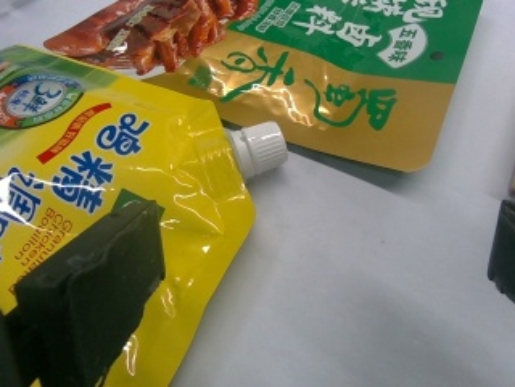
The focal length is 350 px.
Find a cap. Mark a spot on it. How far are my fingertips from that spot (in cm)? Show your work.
Where the fingertips would meet: pixel (323, 213), depth ≈ 11.2 cm
Cap: pixel (259, 144), depth ≈ 14.8 cm
Forward = object depth - fingertip depth = 14.8 - 11.2 = 3.6 cm
Right of the fingertips ≈ -2.4 cm
Down from the fingertips ≈ -2.7 cm
Straight-line distance = √(forward² + right² + down²) = √(3.6² + (-2.4)² + (-2.7)²) = 5.1 cm
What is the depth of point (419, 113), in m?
0.165
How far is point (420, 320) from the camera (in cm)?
12.9
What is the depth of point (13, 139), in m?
0.146
